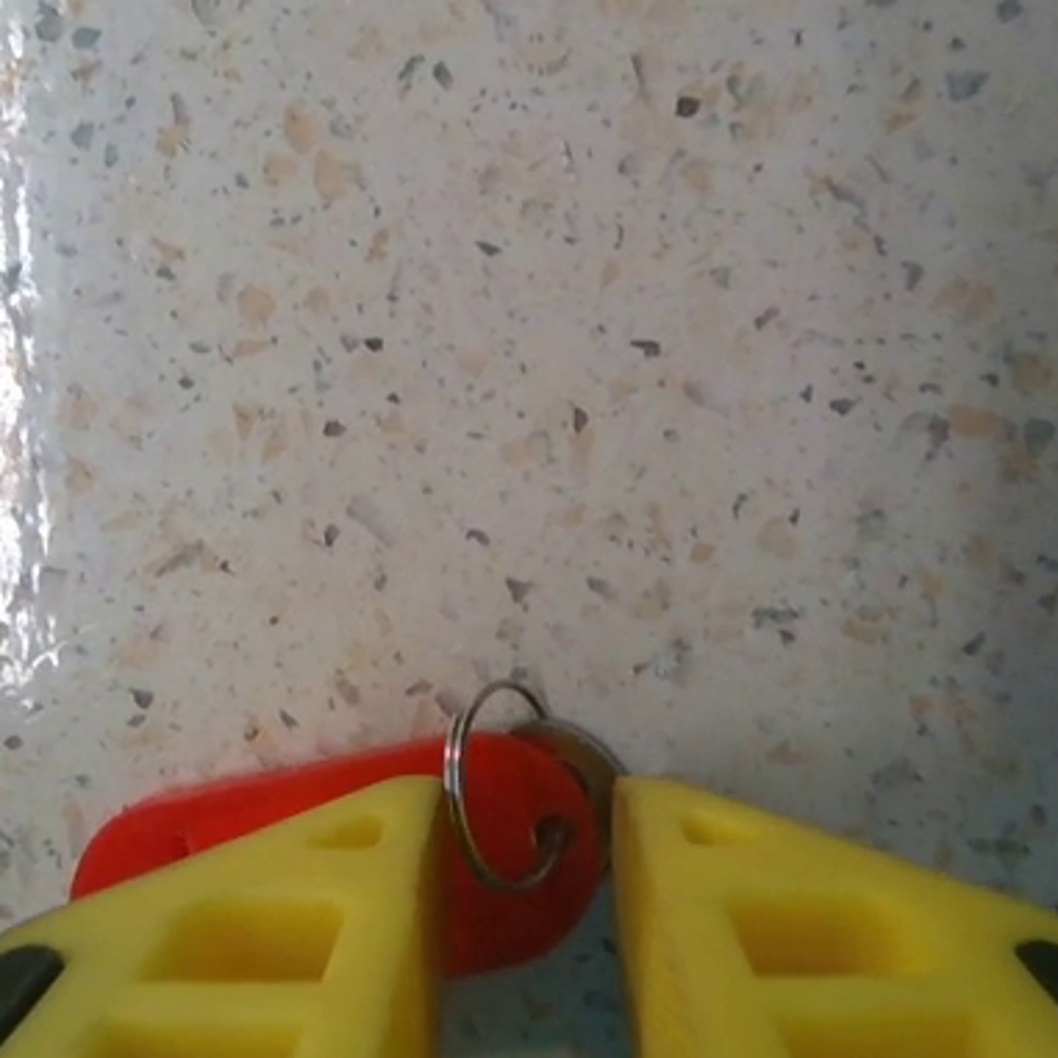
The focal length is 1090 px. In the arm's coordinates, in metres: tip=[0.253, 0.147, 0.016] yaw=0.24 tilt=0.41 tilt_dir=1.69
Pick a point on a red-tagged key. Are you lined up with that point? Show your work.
Red-tagged key: pixel (495, 928)
Going straight down, the gripper lands at: (528, 812)
Error right in the picture: about -0.004 m
Error up in the picture: about -0.010 m
Picture right, in the arm's axes = (cos(yaw), sin(yaw)) = (cos(0.24), sin(0.24)) = (0.971, 0.238)
Picture up, in the arm's axes = (-sin(yaw), cos(yaw)) = (-0.238, 0.971)
Move = error right * picture right + error up * picture up = -0.004 * (0.971, 0.238) + (-0.010) * (-0.238, 0.971) = (-0.002, -0.011) m
Goal = tip + move = (0.253, 0.147) + (-0.002, -0.011) = (0.251, 0.136) m
Length of the move = sqrt((-0.002)^2 + (-0.011)^2) = 0.011 m
Lined up (within 0.02 m)? 0.011 < 0.02, so yes
